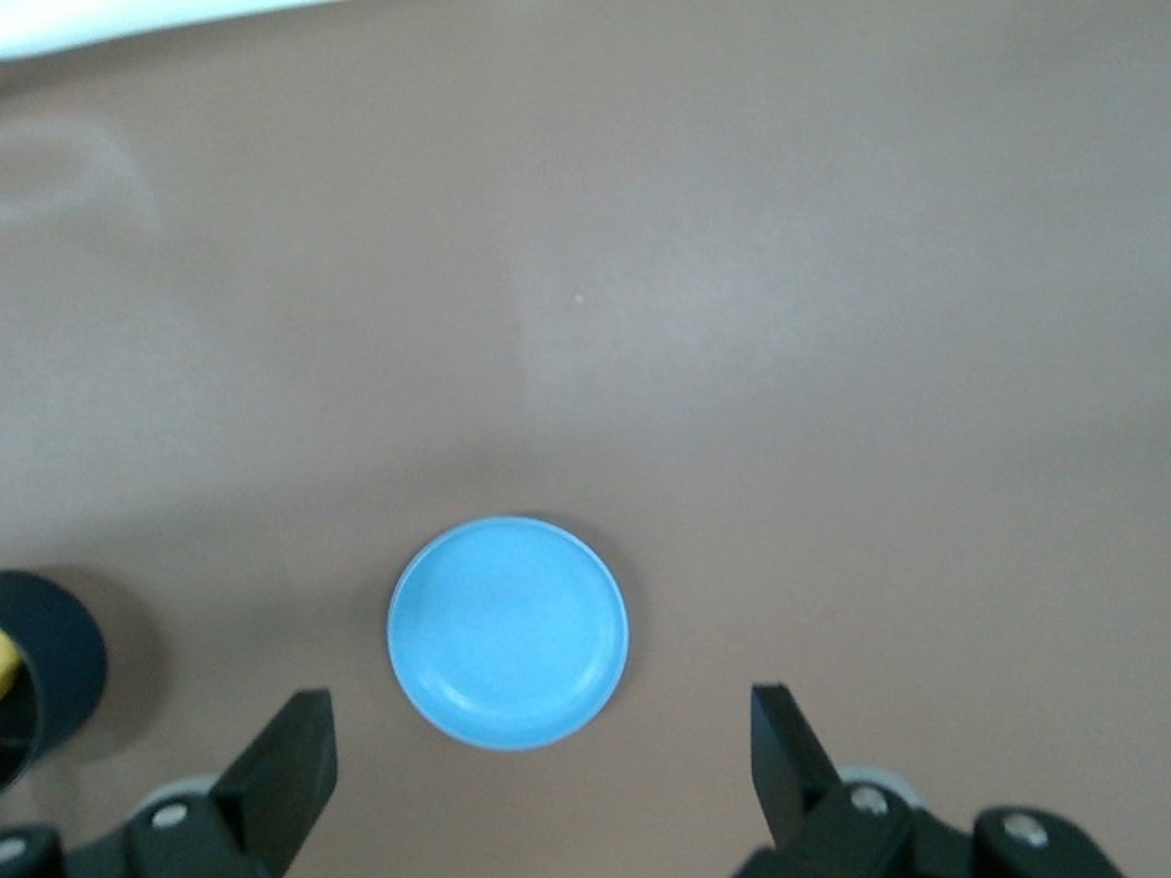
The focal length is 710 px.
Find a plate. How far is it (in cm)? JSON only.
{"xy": [505, 621], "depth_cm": 60.0}
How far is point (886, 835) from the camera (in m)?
0.097
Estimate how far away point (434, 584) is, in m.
0.592
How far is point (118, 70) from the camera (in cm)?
56.2
